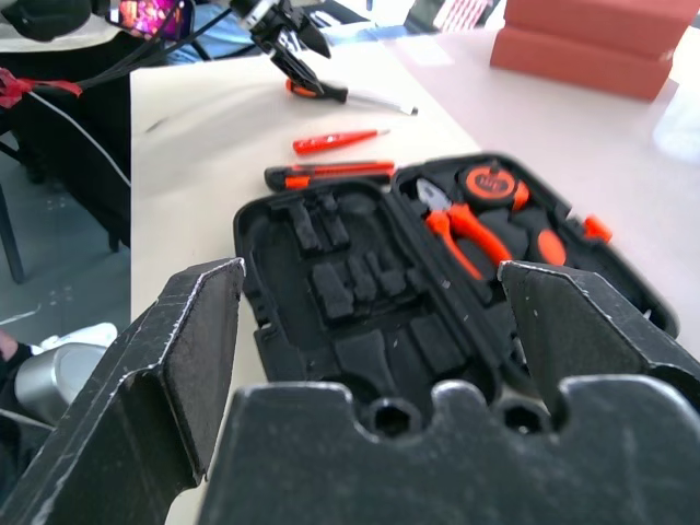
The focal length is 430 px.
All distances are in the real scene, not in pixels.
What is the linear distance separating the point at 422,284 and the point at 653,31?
515mm

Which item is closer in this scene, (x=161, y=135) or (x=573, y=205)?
(x=573, y=205)

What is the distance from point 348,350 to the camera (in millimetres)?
298

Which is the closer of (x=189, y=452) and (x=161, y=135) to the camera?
(x=189, y=452)

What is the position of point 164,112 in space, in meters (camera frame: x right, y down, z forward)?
(-0.236, -0.191, 0.564)

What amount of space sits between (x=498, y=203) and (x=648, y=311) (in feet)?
0.476

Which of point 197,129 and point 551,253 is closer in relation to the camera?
point 551,253

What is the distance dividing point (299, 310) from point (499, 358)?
150mm

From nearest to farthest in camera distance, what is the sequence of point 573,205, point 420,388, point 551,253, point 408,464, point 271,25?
point 408,464 < point 420,388 < point 551,253 < point 573,205 < point 271,25

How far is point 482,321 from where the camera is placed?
0.307 metres

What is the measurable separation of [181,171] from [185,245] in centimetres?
12.1

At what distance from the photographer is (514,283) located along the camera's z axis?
0.099 meters

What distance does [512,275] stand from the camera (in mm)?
100

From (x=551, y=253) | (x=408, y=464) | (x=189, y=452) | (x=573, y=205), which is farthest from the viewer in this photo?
(x=573, y=205)

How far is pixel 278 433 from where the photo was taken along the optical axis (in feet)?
0.155

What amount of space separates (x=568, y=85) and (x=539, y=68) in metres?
0.048

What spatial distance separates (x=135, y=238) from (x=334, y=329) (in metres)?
0.220

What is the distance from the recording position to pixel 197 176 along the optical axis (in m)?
0.474

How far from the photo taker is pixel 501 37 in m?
0.635

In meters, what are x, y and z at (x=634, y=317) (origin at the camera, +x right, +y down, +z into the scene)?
(0.044, 0.009, 0.066)

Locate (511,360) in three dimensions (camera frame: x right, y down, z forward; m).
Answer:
(0.110, 0.068, 0.288)

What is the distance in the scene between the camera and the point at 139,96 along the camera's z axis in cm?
59.3

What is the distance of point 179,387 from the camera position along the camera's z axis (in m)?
0.062
